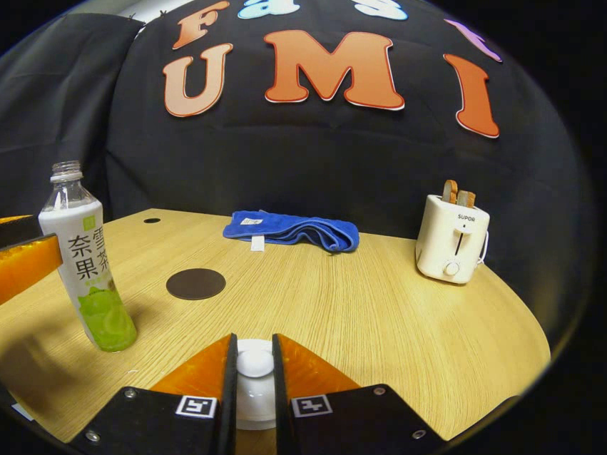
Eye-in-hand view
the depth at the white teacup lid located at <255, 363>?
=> 10.9 cm
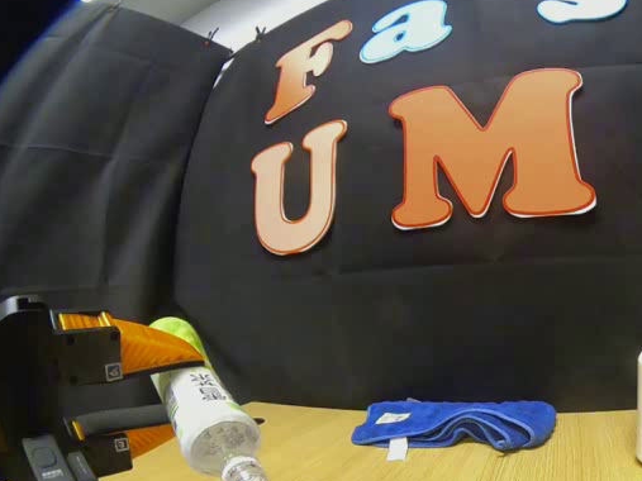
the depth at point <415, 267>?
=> 69.4 cm
